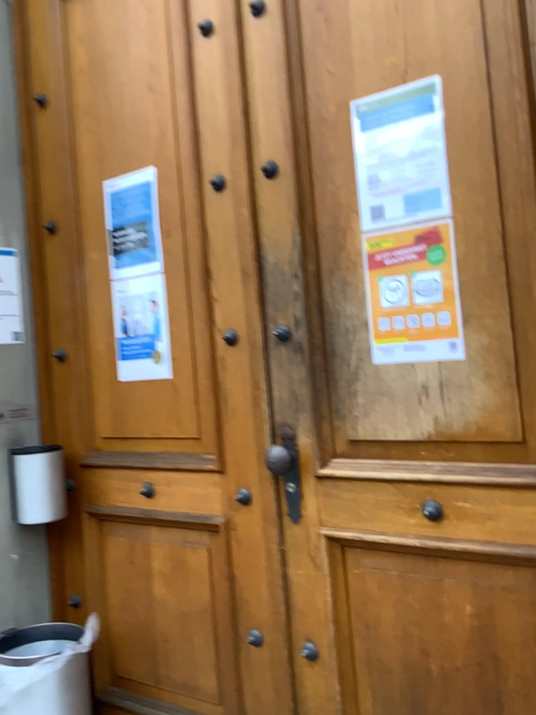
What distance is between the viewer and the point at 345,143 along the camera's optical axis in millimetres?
1748

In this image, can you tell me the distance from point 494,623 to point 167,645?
38.6 inches

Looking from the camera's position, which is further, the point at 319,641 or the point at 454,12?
the point at 319,641

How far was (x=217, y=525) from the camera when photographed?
204 centimetres

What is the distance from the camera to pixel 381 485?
68.8 inches

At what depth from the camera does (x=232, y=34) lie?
193 centimetres

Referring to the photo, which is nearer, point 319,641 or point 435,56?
point 435,56

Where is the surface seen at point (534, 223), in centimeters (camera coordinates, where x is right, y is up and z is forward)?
(52, 26, 152)

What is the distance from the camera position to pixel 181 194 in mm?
2064

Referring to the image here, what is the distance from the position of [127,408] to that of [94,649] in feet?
2.42

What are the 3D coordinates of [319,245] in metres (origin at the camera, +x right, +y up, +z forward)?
(0.12, 0.26, 1.81)

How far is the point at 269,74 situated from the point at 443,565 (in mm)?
1204

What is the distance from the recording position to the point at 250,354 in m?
1.94

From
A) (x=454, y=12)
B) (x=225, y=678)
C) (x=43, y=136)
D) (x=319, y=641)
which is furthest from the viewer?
(x=43, y=136)

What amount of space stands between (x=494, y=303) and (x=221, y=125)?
84 cm

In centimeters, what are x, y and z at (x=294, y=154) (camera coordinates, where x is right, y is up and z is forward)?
(6, 49, 185)

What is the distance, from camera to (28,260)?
2420mm

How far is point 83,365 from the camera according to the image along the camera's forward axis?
2347 millimetres

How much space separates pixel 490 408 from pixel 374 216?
0.49 m

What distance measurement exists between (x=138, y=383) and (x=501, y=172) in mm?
1151

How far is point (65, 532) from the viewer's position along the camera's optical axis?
243cm

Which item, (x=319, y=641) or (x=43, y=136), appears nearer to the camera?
(x=319, y=641)

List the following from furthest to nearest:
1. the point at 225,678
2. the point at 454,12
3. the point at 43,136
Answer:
the point at 43,136 > the point at 225,678 > the point at 454,12
